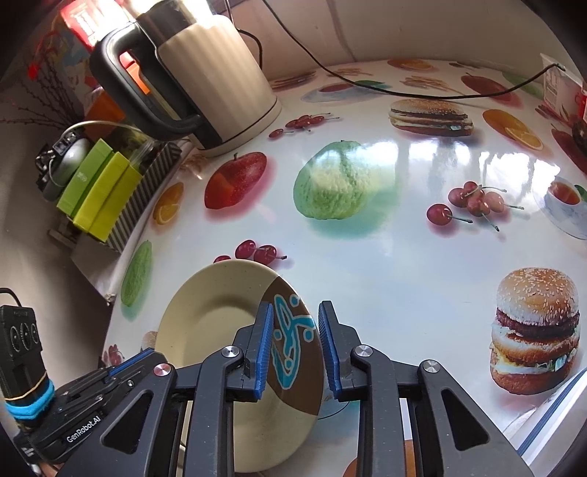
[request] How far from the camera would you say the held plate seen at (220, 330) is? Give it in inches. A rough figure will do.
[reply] 6in.
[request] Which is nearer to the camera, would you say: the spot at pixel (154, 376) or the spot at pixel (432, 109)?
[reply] The spot at pixel (154, 376).
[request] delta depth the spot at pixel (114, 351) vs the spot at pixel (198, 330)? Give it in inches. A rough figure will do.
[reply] 2in.
